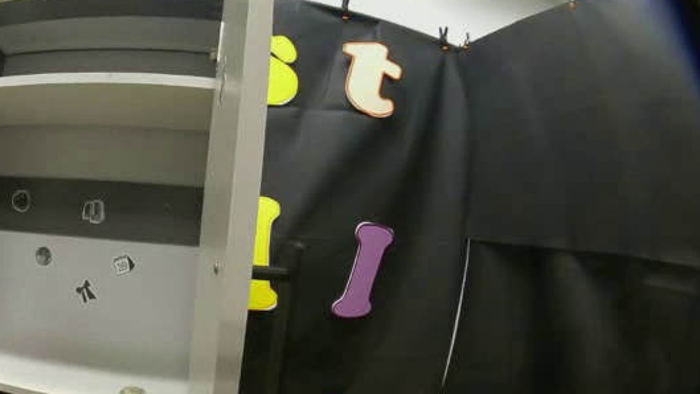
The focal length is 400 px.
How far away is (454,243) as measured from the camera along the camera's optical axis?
3.890ft

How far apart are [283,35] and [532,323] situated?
111.0 centimetres

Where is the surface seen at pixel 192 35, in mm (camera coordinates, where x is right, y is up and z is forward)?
(-226, 320, 576)

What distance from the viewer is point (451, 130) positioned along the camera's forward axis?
47.74 inches

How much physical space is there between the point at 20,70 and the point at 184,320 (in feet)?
2.10

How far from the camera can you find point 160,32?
556 millimetres

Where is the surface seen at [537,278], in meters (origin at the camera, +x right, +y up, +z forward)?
(0.530, -0.200, 0.960)

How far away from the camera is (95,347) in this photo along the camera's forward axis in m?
0.53

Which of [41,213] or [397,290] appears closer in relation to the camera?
[41,213]

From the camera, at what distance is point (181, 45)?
2.021 ft

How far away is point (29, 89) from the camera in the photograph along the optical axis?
351 millimetres

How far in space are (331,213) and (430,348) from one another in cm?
56.1

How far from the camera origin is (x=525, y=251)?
1017 mm

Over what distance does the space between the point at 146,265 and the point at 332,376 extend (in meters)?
0.72

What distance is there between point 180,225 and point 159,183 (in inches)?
3.44

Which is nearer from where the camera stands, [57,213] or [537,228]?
[57,213]

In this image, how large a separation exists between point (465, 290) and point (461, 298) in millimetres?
39

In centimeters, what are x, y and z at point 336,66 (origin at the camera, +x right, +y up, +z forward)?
(-0.7, 43.0, 110.2)

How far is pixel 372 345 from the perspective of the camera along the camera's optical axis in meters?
1.09

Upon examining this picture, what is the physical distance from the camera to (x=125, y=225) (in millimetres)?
568

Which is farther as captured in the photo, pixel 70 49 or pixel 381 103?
pixel 381 103
